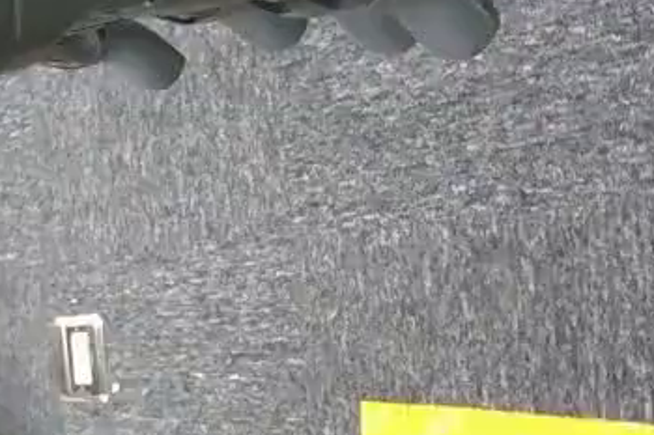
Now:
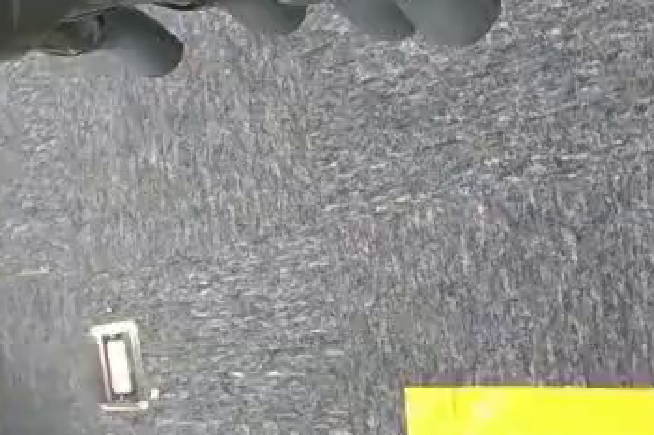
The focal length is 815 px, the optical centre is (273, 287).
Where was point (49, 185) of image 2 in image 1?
[20, 172]
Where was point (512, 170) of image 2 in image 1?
[478, 198]
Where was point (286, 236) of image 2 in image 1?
[254, 243]
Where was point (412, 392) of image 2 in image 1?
[367, 406]
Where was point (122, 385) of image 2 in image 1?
[83, 377]
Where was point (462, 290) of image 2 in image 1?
[423, 310]
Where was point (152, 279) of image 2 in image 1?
[119, 274]
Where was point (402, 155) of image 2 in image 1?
[372, 174]
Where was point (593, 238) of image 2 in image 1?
[550, 270]
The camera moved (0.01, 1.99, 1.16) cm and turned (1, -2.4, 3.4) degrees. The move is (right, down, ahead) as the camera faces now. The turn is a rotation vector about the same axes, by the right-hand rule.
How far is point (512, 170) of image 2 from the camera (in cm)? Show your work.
Same point in image 1: (478, 198)
Lens distortion: small
With the camera's turn undone = (478, 198) rotated by (-1, 2.4, -3.4) degrees = (509, 198)
Parallax in y = 198 - 170 = 28 px
Pixels from centre = 198 - 287 = -89 px
Depth = (focal length × move down - pixels from centre × move ahead) / parallax = (815 × 1.99 - (-89) × 1.16) / 28 = (1621.85 - (-103.24)) / 28 = 1725.09 / 28 = 61.6 cm
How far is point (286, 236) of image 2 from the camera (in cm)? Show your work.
Same point in image 1: (254, 243)
Lens distortion: small
With the camera's turn undone = (254, 243) rotated by (-1, 2.4, -3.4) degrees = (286, 257)
Parallax in y = 257 - 236 = 21 px
Pixels from centre = 257 - 287 = -30 px
Depth = (focal length × move down - pixels from centre × move ahead) / parallax = (815 × 1.99 - (-30) × 1.16) / 21 = (1621.85 - (-34.8)) / 21 = 1656.65 / 21 = 78.9 cm
